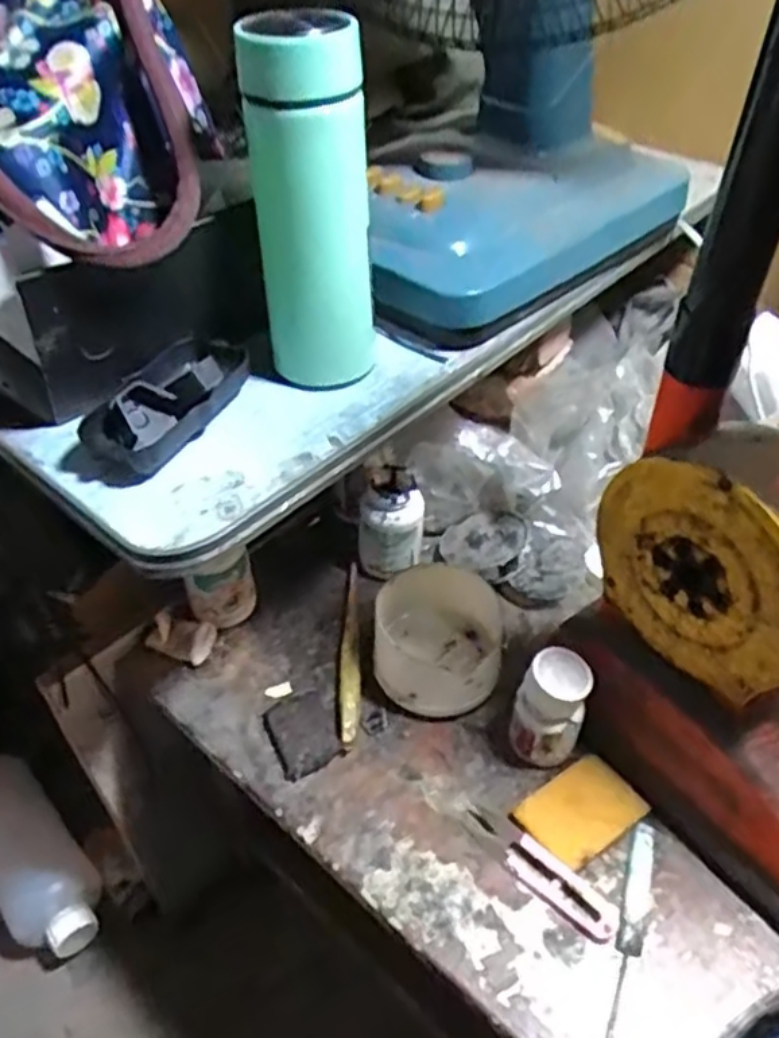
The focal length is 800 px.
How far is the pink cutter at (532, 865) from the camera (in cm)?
47.2
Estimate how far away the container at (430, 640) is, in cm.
56.1
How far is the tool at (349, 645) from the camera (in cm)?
57.7
